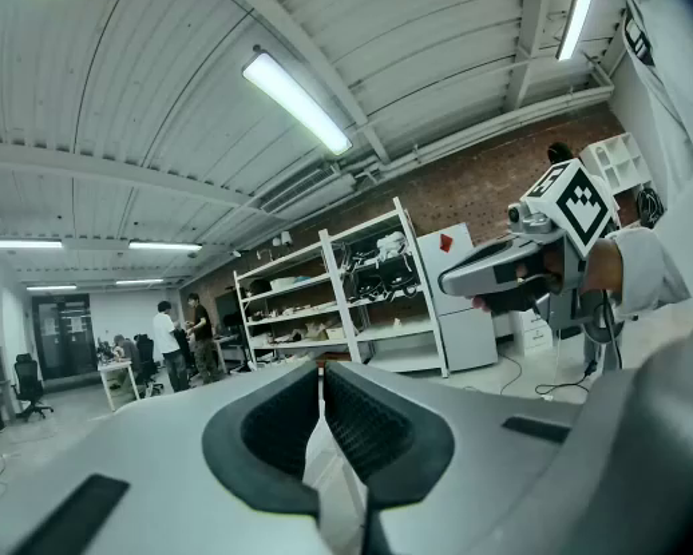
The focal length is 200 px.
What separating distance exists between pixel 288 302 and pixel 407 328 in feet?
7.464

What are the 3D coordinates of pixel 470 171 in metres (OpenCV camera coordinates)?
(1.772, -1.433, 2.459)

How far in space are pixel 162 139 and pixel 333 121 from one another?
5.452ft

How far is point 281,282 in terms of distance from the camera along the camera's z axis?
3046 mm

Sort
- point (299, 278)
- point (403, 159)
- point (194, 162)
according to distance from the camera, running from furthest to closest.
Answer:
point (299, 278) → point (403, 159) → point (194, 162)

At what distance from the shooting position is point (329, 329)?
271.3 cm

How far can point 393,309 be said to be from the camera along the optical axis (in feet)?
9.942

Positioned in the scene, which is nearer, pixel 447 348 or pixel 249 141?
pixel 249 141

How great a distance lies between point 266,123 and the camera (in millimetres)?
1608

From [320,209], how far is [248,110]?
202.9 cm

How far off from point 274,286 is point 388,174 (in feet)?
7.928

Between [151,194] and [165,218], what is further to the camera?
[165,218]

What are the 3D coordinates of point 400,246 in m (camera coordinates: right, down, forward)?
(0.612, -0.340, 2.260)

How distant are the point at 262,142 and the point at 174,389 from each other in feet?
15.031

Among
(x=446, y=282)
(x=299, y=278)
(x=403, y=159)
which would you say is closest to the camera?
(x=446, y=282)

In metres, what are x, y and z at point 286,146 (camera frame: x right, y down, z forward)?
(-0.669, -1.541, 2.037)

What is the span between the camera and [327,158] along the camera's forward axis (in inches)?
96.10

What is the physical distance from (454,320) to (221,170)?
325.3cm

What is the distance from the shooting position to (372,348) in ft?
10.382

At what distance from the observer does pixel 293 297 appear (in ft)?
12.156

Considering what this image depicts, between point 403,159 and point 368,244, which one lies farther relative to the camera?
point 368,244

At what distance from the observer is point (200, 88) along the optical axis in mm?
955

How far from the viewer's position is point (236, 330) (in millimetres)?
4383
